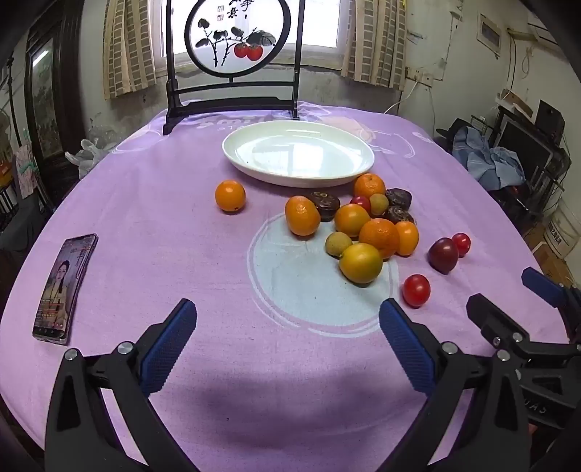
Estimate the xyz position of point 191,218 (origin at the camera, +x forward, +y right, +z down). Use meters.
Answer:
(0.257, -0.118, -0.025)

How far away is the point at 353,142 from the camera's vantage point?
39.1cm

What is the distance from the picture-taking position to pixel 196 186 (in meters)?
0.303

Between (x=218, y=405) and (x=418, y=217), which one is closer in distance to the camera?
(x=218, y=405)

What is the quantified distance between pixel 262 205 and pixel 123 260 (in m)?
0.186

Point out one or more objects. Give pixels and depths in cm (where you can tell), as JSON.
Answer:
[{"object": "white oval plate", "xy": [251, 170], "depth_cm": 27.5}, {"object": "dark stand", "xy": [231, 54], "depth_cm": 40.8}, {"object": "dark plum", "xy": [443, 255], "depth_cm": 20.1}, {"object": "phone", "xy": [65, 287]}]

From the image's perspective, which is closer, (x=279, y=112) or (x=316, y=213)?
(x=316, y=213)

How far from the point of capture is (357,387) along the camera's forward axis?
136mm

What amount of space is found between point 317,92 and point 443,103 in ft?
2.715

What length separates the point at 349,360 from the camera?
5.99 inches

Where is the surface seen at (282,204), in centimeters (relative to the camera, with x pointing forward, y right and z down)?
(28.1, -0.6, -4.4)

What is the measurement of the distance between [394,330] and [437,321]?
0.134 m

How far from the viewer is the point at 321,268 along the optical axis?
0.216 meters

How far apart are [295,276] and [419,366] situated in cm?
15.2

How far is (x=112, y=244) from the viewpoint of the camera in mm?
220

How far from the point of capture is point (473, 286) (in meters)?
0.199

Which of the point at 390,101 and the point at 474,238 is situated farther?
the point at 390,101

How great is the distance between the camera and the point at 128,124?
99.1 centimetres
